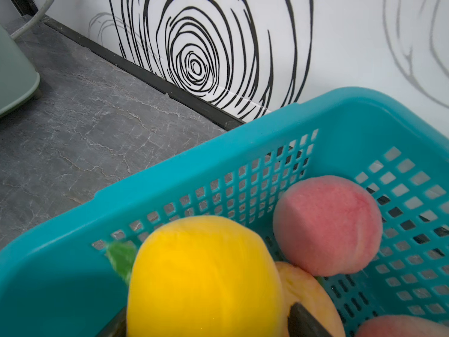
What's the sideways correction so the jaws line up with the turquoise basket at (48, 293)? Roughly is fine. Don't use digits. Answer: Left eight centimetres.
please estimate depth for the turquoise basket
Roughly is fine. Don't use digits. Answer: Ten centimetres.
